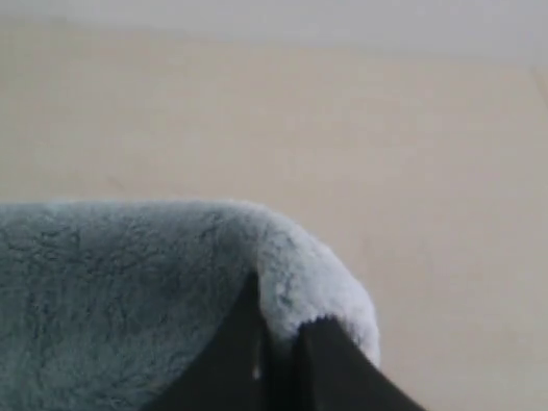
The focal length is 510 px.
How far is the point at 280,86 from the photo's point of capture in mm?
574

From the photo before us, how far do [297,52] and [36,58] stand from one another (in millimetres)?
292

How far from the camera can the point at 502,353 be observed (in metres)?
0.42

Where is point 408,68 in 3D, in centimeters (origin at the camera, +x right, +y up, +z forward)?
(16.4, 16.8, 61.6)

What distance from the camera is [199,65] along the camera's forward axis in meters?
0.58

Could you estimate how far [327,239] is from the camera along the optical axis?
466mm

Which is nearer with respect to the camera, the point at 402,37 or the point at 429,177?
the point at 429,177

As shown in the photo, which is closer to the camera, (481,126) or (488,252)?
(488,252)

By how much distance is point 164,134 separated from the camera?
518 mm

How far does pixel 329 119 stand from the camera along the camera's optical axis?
21.80 inches

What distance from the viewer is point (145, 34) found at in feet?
1.97

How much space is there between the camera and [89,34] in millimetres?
590

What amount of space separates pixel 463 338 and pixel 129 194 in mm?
313

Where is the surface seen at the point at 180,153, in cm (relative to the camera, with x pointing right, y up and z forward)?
(-9.2, 5.1, 50.6)

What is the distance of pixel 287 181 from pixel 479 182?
0.20m

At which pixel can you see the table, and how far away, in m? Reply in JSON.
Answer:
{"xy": [419, 125], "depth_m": 0.563}

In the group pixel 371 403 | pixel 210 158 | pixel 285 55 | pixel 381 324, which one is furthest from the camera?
pixel 285 55

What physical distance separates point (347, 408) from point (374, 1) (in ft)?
1.89
